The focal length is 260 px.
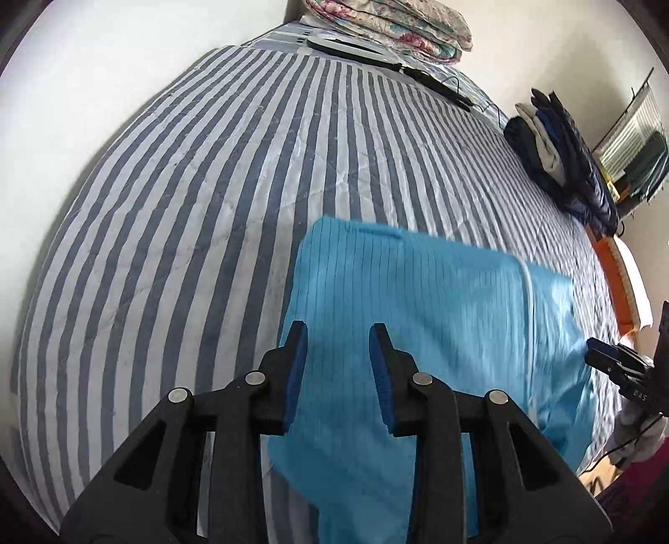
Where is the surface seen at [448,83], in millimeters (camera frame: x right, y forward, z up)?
(420, 713, 676)

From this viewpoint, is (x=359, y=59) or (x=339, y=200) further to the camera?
(x=359, y=59)

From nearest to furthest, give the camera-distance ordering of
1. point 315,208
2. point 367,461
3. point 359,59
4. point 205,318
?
point 367,461 → point 205,318 → point 315,208 → point 359,59

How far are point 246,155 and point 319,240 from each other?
0.403 feet

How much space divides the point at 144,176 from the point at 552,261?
1.753ft

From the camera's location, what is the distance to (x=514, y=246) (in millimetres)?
281

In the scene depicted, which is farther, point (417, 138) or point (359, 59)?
point (359, 59)

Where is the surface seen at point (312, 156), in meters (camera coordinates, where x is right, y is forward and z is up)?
(-0.022, 0.239, 0.108)

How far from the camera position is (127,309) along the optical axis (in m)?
0.127

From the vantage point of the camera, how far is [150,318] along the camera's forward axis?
131 mm

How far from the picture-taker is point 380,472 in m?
0.113

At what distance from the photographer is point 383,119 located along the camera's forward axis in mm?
330

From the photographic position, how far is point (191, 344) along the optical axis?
0.439 ft

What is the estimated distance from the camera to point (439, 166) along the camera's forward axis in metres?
0.306

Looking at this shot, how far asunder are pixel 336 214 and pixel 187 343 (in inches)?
5.86

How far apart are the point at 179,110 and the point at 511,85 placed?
6.592 ft

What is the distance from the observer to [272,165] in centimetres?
21.8

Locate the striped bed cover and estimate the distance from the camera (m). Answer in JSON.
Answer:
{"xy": [188, 218], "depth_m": 0.170}

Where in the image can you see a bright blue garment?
(418, 317)
